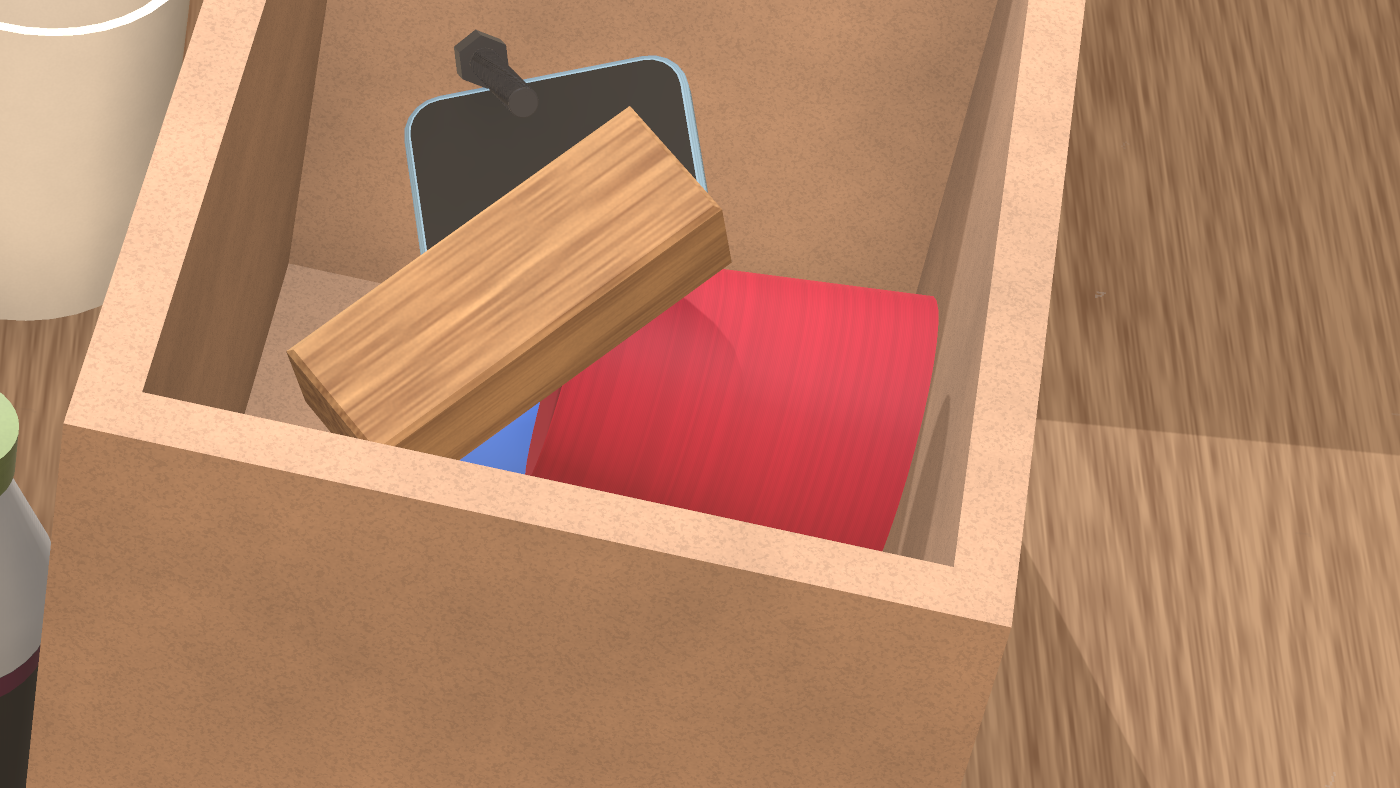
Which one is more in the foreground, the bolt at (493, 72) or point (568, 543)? point (568, 543)
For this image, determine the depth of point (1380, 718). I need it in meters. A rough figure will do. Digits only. 1.3
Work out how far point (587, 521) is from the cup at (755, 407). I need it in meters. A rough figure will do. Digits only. 0.1
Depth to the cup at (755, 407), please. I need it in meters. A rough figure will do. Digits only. 1.1
